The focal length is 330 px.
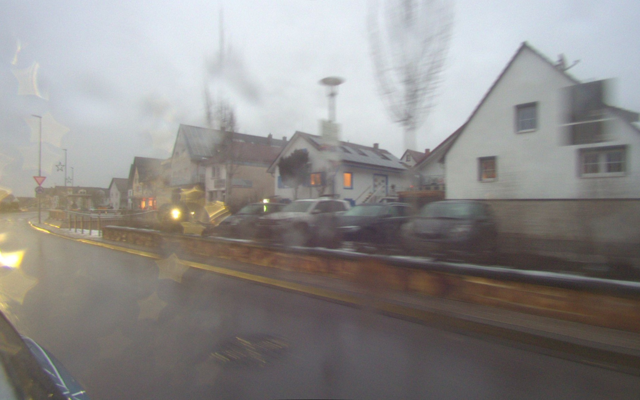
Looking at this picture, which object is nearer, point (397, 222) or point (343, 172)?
point (397, 222)

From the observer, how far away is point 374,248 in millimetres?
6177

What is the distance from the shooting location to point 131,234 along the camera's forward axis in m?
12.1

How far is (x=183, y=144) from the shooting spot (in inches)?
1827

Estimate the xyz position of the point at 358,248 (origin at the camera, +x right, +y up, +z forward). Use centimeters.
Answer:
(89, -100, 692)

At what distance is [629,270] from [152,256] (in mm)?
9846

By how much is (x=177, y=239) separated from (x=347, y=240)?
17.5ft

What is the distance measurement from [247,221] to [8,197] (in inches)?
1052

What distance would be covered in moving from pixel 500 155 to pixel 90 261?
60.2ft

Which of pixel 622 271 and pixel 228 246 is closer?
pixel 622 271

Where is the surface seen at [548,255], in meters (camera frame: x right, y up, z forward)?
(3.14, -0.74, 4.46)

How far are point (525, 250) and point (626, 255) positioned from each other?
102cm

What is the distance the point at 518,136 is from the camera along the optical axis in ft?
55.3

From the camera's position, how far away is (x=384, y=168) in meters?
31.8

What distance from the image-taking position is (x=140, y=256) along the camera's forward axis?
979cm

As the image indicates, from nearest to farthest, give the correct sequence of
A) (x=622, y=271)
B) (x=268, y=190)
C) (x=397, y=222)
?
(x=622, y=271) < (x=397, y=222) < (x=268, y=190)

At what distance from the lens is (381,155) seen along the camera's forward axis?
36490mm

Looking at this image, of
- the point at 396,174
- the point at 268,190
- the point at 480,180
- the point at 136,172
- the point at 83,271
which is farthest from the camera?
the point at 136,172

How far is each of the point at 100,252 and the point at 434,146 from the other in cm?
3120

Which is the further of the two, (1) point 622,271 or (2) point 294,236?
(2) point 294,236

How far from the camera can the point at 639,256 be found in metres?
3.79

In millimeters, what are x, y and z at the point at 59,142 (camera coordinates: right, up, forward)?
(-20693, 4425, 26892)

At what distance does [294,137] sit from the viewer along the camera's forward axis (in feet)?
98.5
